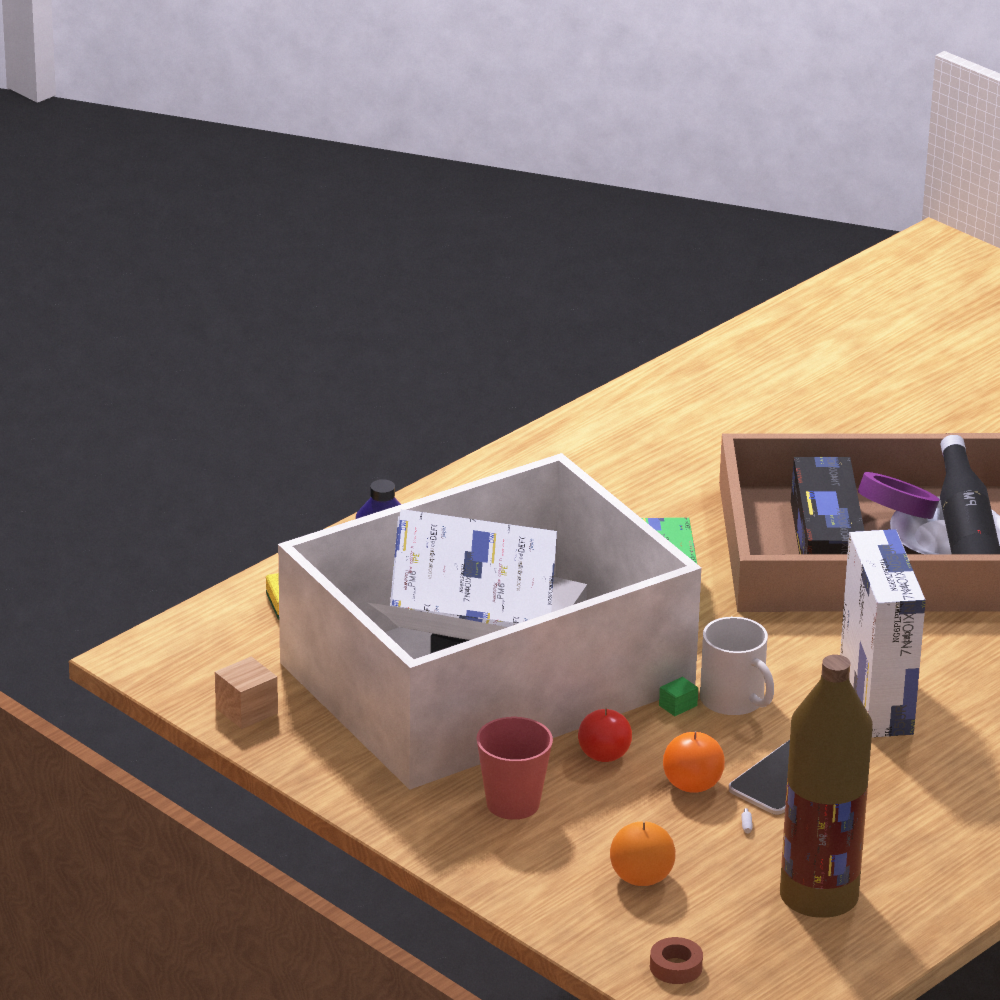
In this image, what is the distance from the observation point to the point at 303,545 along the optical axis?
4712 millimetres

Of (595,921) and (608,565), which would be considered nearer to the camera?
(595,921)

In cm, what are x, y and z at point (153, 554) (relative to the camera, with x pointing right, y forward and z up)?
(-54.2, 623.1, -8.5)

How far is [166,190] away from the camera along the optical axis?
726.1cm

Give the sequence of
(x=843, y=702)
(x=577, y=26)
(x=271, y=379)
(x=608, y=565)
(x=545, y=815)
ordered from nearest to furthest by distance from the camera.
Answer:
(x=843, y=702) → (x=545, y=815) → (x=608, y=565) → (x=271, y=379) → (x=577, y=26)

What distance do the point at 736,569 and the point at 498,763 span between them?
0.561 metres

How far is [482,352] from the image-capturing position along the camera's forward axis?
22.248 ft

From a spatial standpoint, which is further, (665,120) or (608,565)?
(665,120)

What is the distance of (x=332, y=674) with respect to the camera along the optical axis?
15.342 feet

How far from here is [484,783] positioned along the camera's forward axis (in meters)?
4.533

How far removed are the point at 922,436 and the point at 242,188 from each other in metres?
2.427

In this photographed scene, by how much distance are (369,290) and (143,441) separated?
62.7 centimetres

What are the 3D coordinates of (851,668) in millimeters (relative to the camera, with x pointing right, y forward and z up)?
(418, 4743, -201)

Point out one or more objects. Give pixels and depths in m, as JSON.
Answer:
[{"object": "bottle", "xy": [966, 504], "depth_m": 4.960}, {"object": "book", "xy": [472, 568], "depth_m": 4.680}]

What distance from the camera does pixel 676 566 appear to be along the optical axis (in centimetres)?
470.2

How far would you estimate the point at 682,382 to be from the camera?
5.375 m

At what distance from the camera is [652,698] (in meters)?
4.735

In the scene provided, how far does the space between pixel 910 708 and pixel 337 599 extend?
68.4 cm
